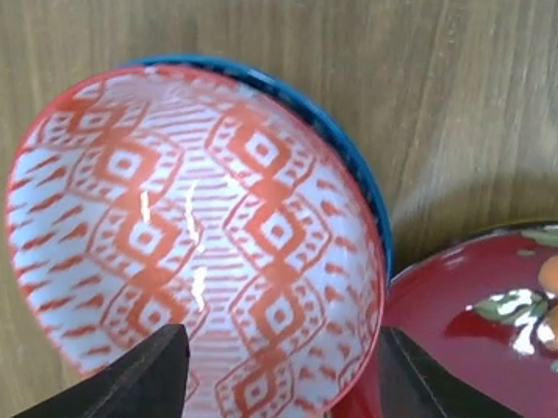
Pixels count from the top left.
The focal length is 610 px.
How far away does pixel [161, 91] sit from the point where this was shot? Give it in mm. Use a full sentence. Pixel [161, 91] lies at roughly 177 millimetres from the camera.
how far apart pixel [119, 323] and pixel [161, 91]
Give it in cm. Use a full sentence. Measured in 3D, the distance from pixel [119, 323] to pixel [161, 91] is 8.6 centimetres.
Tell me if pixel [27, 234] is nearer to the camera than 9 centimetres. no
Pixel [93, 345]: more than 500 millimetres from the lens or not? no
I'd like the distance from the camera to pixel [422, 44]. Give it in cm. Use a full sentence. In this image, the depth of pixel [422, 44] is roughly 20.8 centimetres.
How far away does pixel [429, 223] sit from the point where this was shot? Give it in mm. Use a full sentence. The distance from the camera to pixel [429, 223] is 231 millimetres.
